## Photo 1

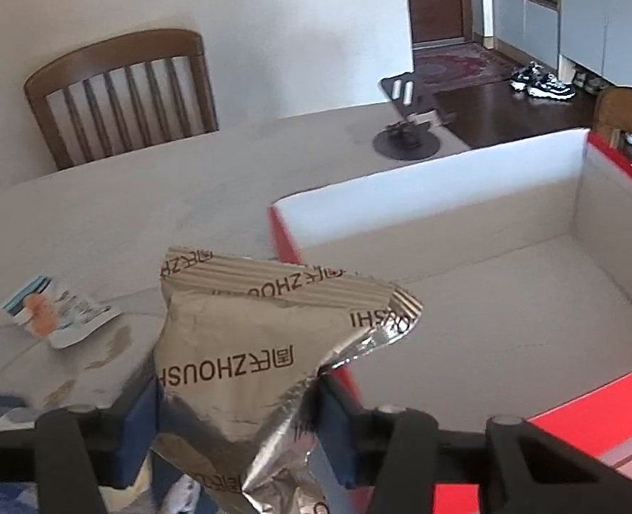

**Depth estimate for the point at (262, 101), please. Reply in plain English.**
The depth is 136.1 cm.

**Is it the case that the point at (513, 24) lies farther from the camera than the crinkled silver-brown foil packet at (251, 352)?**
Yes

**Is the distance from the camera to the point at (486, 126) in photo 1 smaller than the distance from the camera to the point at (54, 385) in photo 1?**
No

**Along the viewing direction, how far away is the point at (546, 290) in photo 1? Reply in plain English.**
41.0 cm from the camera.

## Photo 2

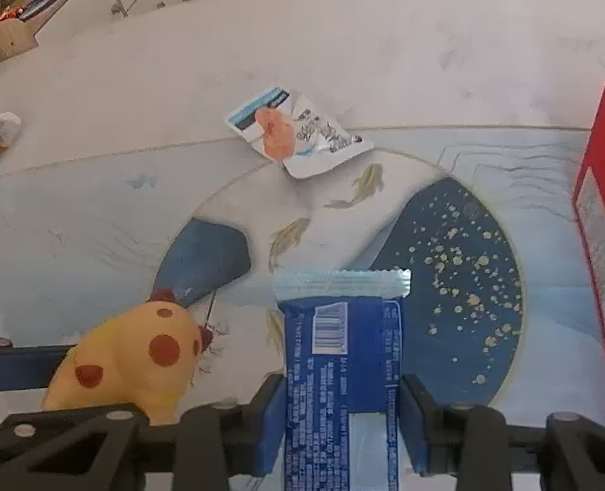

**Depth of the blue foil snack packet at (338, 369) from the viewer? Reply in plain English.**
Estimated at 14.0 cm.

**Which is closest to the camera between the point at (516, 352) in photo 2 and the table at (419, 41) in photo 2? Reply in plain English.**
The point at (516, 352) in photo 2 is nearer the lens.

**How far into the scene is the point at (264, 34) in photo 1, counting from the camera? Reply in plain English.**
125.7 cm, roughly.

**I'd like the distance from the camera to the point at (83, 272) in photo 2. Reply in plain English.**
Close to 35.3 cm.

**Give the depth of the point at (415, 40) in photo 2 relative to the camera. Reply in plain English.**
43.6 cm from the camera.

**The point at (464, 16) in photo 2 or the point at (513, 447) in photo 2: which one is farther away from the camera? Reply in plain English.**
My answer is the point at (464, 16) in photo 2.

